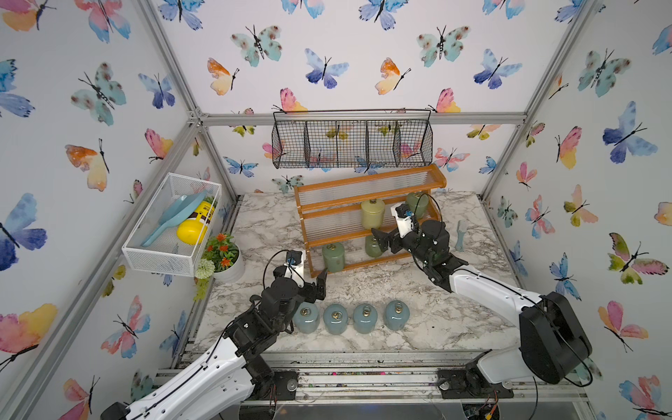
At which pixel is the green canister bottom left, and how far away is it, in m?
(334, 253), 0.922 m
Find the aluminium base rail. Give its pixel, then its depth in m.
(358, 376), 0.777 m
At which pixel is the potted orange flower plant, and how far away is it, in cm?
(222, 259), 86.8 cm
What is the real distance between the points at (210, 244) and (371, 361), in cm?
62.6
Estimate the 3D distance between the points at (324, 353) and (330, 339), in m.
0.046
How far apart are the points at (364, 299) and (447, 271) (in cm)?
38.2
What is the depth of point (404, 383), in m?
0.768
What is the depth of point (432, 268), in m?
0.655
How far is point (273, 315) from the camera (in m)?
0.544
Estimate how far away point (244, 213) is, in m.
1.183
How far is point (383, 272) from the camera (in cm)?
98.7
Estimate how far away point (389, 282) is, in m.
0.966
